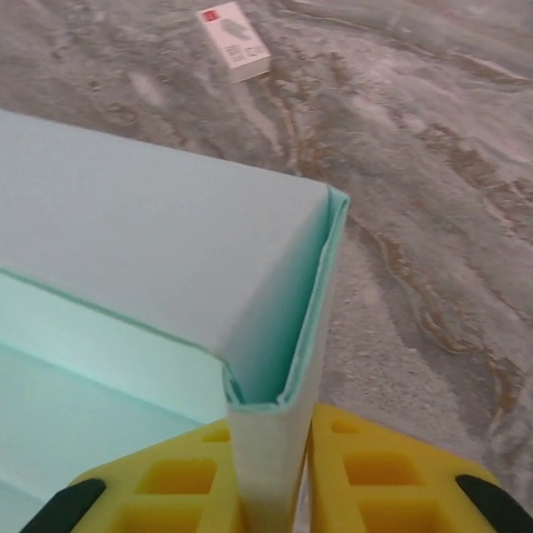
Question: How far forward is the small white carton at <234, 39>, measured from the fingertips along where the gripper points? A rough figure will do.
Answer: 26 cm or so.

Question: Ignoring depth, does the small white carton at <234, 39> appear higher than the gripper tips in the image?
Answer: Yes.

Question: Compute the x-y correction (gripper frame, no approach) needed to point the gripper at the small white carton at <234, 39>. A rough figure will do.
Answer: Go 3 cm left and 9 cm up.

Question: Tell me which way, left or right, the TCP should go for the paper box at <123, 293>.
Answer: My answer: left.

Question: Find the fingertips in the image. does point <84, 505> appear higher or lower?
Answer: Point <84, 505> is lower in the image.

